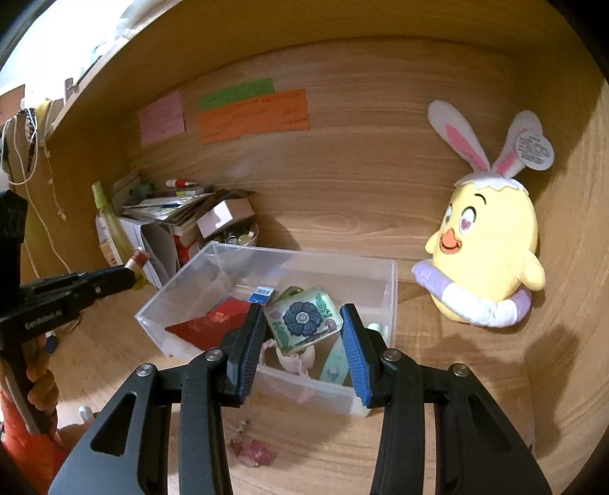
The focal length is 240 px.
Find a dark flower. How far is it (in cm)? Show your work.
Location: (303, 318)
Edges: (290, 333), (313, 304)
Size in pixels = √((313 − 290)² + (333 − 304)²) = 37 px
Physical size ≈ 1.9 cm
Distance from the camera = focal length × physical size / size in pixels = 240 × 1.9 / 37 = 12.3 cm
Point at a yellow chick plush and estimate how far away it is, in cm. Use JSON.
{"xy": [483, 246], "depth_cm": 17.8}
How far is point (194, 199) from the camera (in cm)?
33.9
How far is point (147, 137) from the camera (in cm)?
38.9
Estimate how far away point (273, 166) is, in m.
0.356
